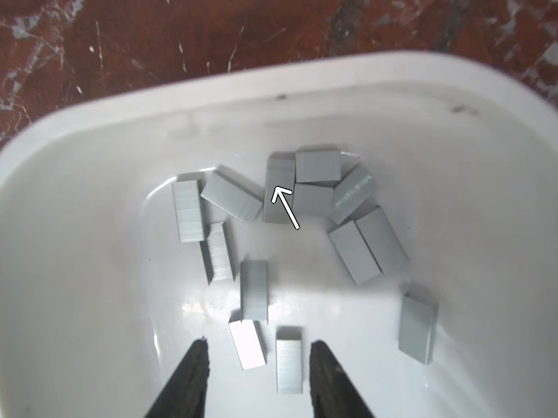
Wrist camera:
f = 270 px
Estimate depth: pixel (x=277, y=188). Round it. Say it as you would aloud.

Twelve centimetres

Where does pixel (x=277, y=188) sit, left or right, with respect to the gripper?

Right

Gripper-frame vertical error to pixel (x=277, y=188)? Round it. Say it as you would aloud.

Four centimetres up

